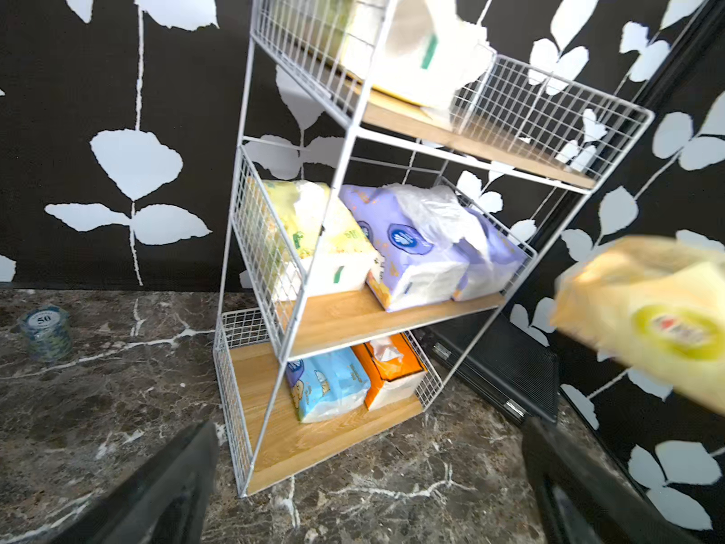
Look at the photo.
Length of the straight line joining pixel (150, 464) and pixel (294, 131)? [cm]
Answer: They're about 46.3cm apart.
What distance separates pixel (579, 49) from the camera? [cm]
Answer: I'd estimate 51.8cm.
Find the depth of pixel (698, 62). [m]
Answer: It's roughly 0.560m from the lens.
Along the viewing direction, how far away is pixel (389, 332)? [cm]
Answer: 29.2cm, roughly.
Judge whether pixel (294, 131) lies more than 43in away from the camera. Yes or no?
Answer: No.
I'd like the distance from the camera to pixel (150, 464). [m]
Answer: Looks like 0.070m.
